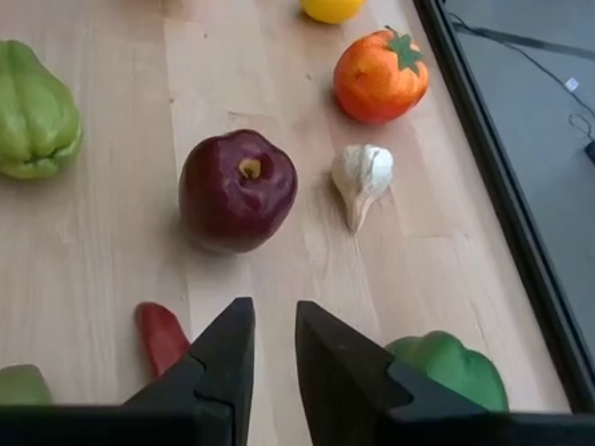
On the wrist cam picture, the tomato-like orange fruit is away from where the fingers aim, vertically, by 63 mm up.
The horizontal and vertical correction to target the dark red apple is 11 mm to the left and 4 mm up.
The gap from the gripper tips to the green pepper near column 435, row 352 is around 184 mm.
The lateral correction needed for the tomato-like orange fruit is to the right.
